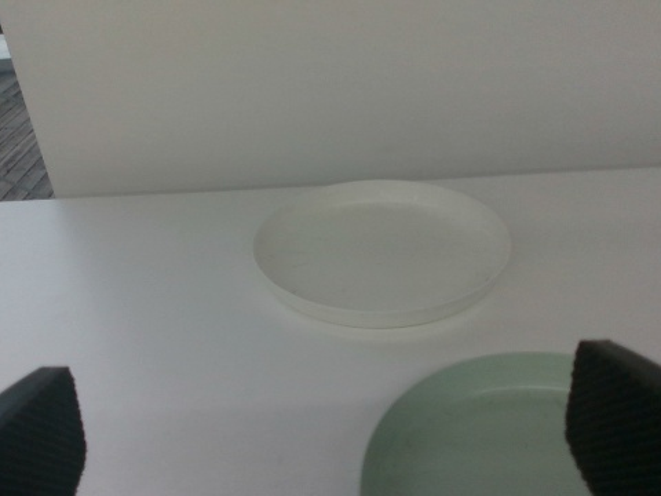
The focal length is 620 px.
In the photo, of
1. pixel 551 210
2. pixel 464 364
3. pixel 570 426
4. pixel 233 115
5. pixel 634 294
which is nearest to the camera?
pixel 570 426

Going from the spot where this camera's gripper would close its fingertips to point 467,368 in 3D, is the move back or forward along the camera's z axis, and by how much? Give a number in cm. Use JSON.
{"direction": "forward", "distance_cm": 21.7}

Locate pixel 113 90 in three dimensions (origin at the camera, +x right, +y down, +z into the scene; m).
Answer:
(-0.195, -0.142, 0.555)

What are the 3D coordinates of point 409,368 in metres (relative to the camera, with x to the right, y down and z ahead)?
(0.046, 0.070, 0.363)

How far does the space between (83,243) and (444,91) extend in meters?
0.345

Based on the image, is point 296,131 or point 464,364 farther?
point 296,131

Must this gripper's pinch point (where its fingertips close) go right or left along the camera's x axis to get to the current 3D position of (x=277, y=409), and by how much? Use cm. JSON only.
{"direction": "left", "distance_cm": 2.8}

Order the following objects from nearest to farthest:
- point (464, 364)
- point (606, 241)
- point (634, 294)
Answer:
point (464, 364) < point (634, 294) < point (606, 241)

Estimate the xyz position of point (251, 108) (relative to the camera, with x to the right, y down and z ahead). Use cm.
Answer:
(-7.3, -12.9, 57.4)

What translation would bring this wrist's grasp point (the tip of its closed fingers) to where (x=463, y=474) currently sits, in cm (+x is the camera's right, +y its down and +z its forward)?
(6.3, 7.6, 17.5)

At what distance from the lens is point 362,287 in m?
0.433

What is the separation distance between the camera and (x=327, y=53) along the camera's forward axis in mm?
549

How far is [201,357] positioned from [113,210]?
232mm

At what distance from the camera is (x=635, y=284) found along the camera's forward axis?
1.386 ft

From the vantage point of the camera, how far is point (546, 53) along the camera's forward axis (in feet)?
1.845

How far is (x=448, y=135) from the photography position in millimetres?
603

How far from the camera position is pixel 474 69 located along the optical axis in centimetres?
56.9

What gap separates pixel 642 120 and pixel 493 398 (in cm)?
38.9

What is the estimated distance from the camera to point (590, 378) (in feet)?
0.326

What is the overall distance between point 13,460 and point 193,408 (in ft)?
0.875

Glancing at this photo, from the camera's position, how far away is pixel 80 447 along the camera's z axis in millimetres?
93

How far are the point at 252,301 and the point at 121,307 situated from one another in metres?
0.090

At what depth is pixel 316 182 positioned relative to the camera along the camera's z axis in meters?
0.622

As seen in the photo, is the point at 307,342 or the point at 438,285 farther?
the point at 438,285

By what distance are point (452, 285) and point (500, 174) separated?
0.771ft

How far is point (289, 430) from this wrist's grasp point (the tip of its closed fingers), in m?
0.214

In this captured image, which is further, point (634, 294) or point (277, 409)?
point (634, 294)
